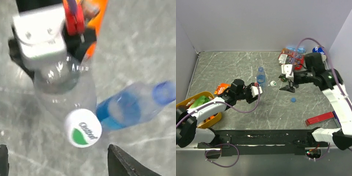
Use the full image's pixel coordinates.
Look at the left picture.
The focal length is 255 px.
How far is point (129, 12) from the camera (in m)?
0.63
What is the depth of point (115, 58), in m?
0.59
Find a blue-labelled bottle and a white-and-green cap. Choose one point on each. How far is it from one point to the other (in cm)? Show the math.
Blue-labelled bottle: pixel (129, 107), depth ≈ 39.8 cm
White-and-green cap: pixel (82, 127), depth ≈ 20.3 cm
Gap across the image ≈ 8.9 cm
Depth gap = 39.8 - 20.3 = 19.5 cm
Distance = √(gap across the image² + depth gap²) = √(8.9² + 19.5²) = 21.4 cm
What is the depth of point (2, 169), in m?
0.14
